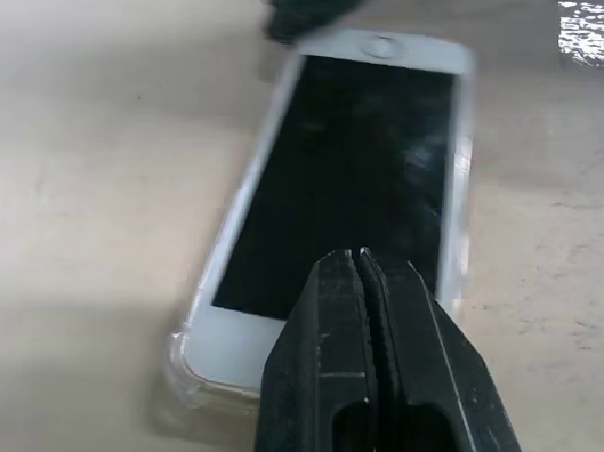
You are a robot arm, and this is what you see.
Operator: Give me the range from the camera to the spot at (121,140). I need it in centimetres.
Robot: The depth is 14.5 centimetres.
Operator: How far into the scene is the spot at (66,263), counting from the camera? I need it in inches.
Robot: 4.7 inches from the camera.
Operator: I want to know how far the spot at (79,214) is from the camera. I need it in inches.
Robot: Around 5.1 inches.
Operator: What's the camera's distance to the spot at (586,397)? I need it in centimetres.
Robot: It's about 9.2 centimetres away.
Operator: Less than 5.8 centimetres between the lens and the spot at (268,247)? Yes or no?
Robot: no
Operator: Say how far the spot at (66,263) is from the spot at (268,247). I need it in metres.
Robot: Somewhere around 0.054 metres.
